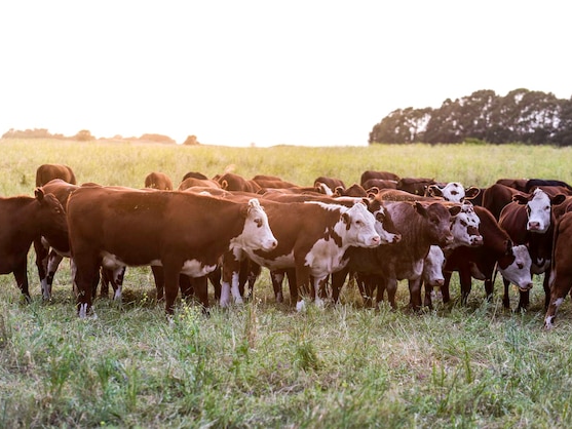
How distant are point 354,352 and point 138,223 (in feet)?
10.3

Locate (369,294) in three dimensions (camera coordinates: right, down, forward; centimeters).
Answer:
(118, 113, 1010)

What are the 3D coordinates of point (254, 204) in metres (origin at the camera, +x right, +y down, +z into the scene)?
(-0.36, -0.11, 8.03)

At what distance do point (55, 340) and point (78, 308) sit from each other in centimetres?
208

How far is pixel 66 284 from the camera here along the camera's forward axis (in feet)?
35.3

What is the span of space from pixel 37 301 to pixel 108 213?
1297mm

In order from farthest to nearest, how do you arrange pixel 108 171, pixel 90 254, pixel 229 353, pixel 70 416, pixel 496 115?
pixel 496 115 → pixel 108 171 → pixel 90 254 → pixel 229 353 → pixel 70 416

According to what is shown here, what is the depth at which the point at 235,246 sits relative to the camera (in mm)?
8308

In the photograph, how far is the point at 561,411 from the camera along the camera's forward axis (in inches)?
206

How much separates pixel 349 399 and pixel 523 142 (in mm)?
44826

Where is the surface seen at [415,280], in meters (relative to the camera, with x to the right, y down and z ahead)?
(1.65, 0.84, 9.06)

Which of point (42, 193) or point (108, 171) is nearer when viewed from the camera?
point (42, 193)

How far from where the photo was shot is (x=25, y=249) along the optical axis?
8796 mm

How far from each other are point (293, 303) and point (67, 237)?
3.00 m

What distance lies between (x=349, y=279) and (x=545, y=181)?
296 inches

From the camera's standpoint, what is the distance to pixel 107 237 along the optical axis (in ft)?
26.4

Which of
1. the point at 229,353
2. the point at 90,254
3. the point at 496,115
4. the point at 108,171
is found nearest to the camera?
the point at 229,353

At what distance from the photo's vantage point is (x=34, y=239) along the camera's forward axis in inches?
354

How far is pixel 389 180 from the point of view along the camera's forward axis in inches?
731

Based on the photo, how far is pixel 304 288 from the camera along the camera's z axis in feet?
28.4

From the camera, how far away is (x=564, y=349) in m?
6.63

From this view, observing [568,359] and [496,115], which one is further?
[496,115]

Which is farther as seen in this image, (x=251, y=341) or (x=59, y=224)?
(x=59, y=224)
